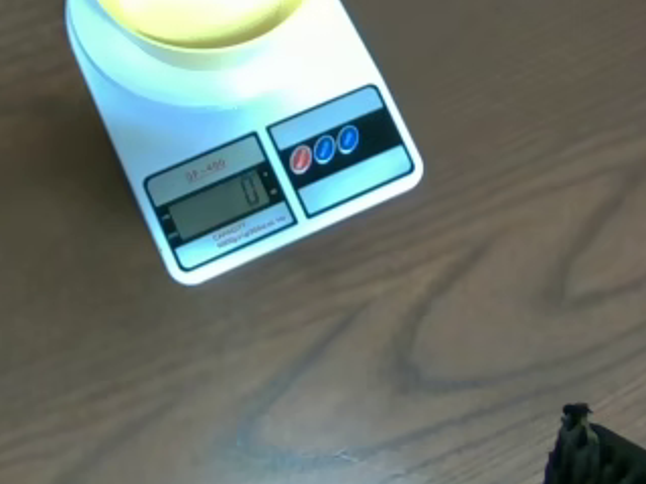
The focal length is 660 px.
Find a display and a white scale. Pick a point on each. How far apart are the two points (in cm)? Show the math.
Display: pixel (233, 197), depth ≈ 35.3 cm
White scale: pixel (266, 148), depth ≈ 35.8 cm
Difference in the image plane ≈ 3.2 cm
Depth difference = 35.8 - 35.3 = 0.5 cm
Distance = √(difference in the image plane² + depth difference²) = √(3.2² + 0.5²) = 3.2 cm
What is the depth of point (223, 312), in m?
0.356
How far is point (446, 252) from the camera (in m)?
0.367
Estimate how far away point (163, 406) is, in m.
0.344
